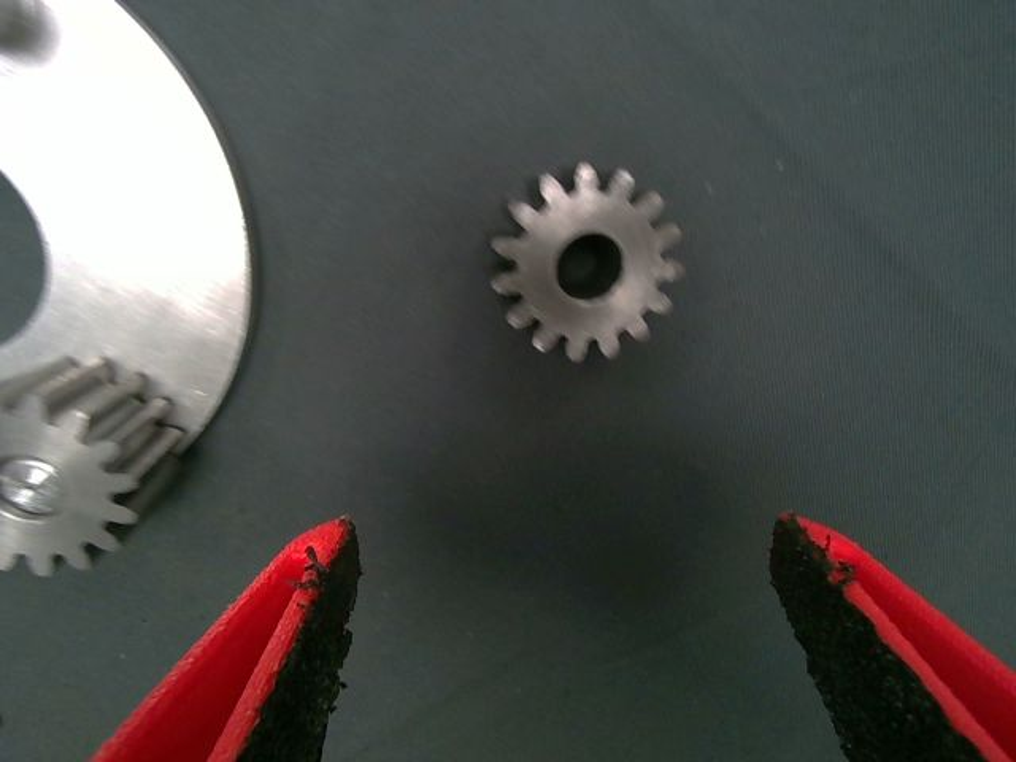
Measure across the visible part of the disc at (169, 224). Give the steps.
True span ≈ 4.4 cm
Endpoints: (38, 224), (245, 224)
Span in the image = 245 - 38 = 207 px
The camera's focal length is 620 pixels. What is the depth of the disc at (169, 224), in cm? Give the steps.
Depth = focal length * true span / span in the image = 620 * 4.4 / 207 = 13.2 cm
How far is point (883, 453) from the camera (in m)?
0.185
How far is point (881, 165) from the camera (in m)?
0.157
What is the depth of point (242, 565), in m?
0.174
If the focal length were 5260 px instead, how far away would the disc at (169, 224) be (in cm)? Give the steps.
Depth = focal length * true span / span in the image = 5260 * 4.4 / 207 = 111.8 cm
